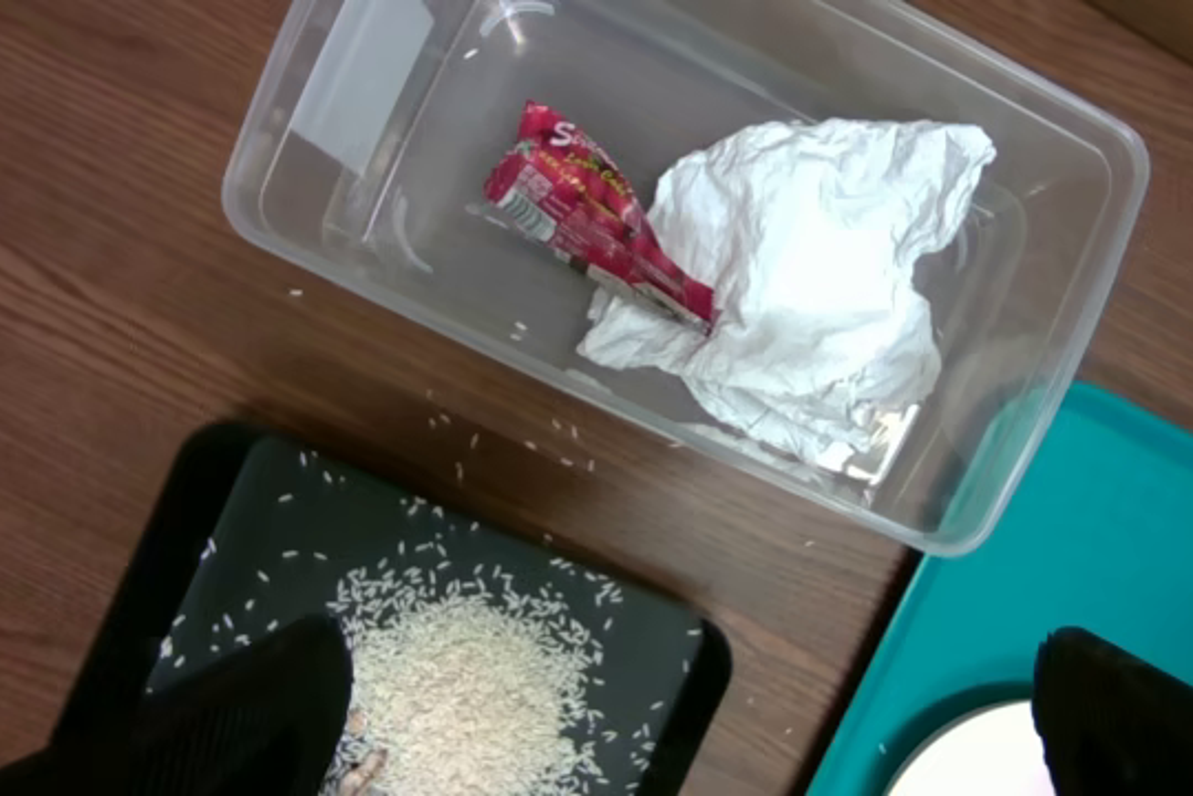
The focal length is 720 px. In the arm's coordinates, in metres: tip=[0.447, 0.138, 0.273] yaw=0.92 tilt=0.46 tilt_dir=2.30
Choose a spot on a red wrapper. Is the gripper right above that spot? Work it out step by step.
Red wrapper: at (557, 189)
Where the gripper would land: (644, 461)
Gap right in the picture ≈ -0.044 m
Gap up in the picture ≈ 0.134 m
Picture right, in the arm's axes = (cos(yaw), sin(yaw)) = (cos(0.92), sin(0.92)) = (0.606, 0.796)
Picture up, in the arm's axes = (-sin(yaw), cos(yaw)) = (-0.796, 0.606)
Move = gap right × picture right + gap up × picture up = -0.044 × (0.606, 0.796) + 0.134 × (-0.796, 0.606) = (-0.133, 0.046) m
Goal = tip + move = (0.447, 0.138) + (-0.133, 0.046) = (0.314, 0.184) m
Distance to move = √((-0.133)² + 0.046²) = 0.141 m
Lined up (within 0.02 m)? 0.141 ≥ 0.02, so no
